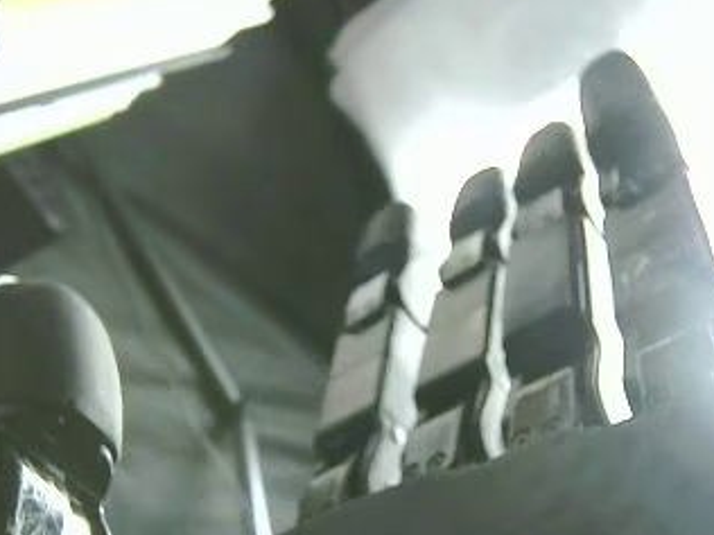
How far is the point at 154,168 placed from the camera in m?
1.02

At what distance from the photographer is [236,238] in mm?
1067

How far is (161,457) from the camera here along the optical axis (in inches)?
37.36

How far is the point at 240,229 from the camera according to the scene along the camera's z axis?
42.28 inches

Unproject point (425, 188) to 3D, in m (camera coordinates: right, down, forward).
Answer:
(0.089, -0.100, 0.965)

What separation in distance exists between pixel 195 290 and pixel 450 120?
1.331ft

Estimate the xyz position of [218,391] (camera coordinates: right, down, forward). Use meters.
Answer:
(-0.190, 0.171, 1.016)

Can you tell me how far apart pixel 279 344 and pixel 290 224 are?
0.18 meters

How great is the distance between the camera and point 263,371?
3.476 feet

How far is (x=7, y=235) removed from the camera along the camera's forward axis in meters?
0.67

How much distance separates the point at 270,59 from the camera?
3.686ft

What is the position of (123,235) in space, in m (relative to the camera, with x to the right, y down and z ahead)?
(-0.298, -0.038, 0.979)

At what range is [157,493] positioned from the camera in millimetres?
932

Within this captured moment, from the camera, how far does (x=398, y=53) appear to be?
3.038 feet
